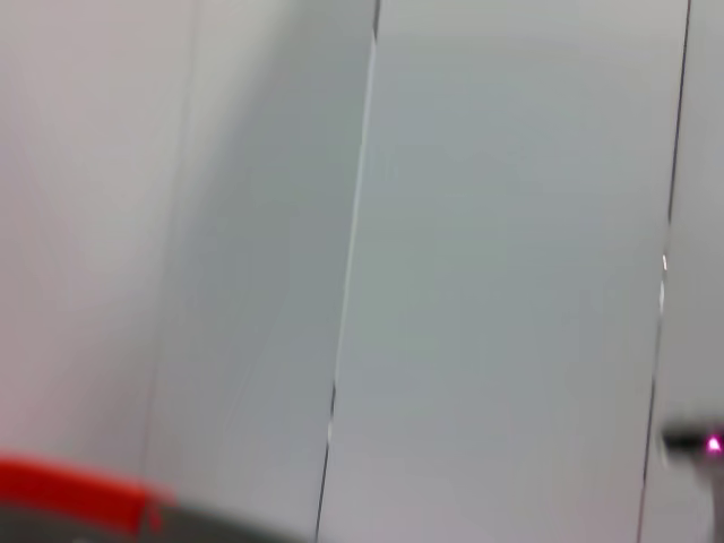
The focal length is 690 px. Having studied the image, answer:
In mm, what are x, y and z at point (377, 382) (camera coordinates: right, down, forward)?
(29, 142, 915)

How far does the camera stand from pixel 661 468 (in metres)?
0.80

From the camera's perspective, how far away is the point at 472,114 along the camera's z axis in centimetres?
88.3

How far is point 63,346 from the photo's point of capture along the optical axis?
0.48 m

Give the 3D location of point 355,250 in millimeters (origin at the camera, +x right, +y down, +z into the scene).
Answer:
(0, -35, 927)

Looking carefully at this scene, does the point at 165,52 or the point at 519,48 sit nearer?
the point at 165,52

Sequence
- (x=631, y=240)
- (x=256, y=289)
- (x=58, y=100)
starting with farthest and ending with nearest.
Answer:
(x=631, y=240)
(x=256, y=289)
(x=58, y=100)

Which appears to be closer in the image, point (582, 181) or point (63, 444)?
point (63, 444)

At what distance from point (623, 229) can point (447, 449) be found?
34.8 cm

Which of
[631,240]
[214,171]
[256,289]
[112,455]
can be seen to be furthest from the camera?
[631,240]

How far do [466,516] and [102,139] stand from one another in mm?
634

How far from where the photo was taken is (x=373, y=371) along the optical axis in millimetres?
916

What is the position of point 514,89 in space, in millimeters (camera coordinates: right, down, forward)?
(199, -234, 868)

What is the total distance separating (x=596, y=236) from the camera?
0.83m

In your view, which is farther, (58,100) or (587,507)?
(587,507)

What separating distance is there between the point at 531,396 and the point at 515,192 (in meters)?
0.25

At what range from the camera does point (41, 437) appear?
0.47 metres

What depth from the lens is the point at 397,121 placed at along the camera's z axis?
91.2 cm

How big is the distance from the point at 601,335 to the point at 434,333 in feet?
0.66

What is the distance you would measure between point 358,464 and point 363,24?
22.48 inches

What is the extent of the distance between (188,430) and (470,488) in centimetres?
40.3

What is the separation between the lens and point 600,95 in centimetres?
83.8

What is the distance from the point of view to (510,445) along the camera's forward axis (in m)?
0.86
